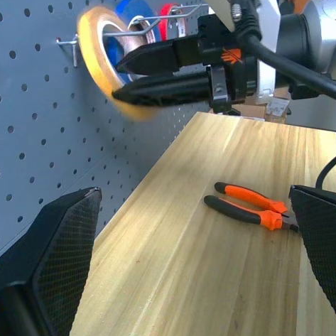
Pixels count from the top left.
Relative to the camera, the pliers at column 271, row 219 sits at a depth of 33.3 centimetres.
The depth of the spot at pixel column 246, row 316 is 25.7 centimetres.
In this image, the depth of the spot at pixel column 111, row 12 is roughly 27.2 centimetres.
